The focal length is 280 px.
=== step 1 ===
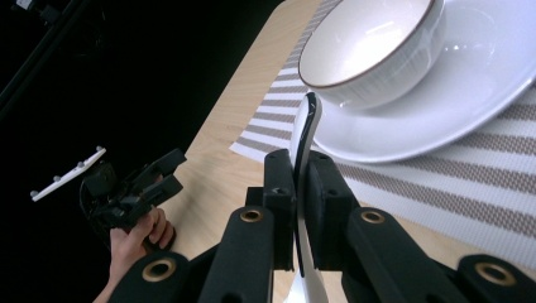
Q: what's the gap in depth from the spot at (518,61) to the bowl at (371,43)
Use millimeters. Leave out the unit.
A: 61
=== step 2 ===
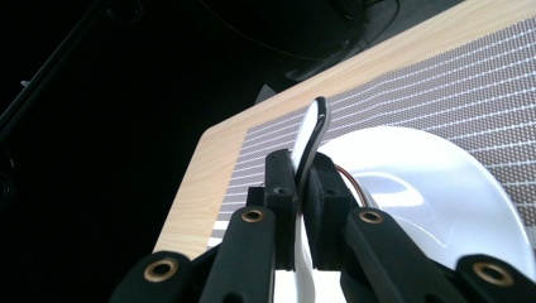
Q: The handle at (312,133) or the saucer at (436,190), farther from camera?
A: saucer
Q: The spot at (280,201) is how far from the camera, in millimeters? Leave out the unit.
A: 77
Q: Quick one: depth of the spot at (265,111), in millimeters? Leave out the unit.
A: 430
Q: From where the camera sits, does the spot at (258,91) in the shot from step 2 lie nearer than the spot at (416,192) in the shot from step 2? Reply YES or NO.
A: NO
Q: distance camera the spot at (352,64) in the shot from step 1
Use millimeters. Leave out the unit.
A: 252
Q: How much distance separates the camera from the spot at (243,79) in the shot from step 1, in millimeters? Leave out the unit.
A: 542
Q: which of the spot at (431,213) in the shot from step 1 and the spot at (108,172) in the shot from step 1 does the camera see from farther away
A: spot at (108,172) in the shot from step 1
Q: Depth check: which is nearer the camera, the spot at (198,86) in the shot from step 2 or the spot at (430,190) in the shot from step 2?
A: spot at (430,190) in the shot from step 2
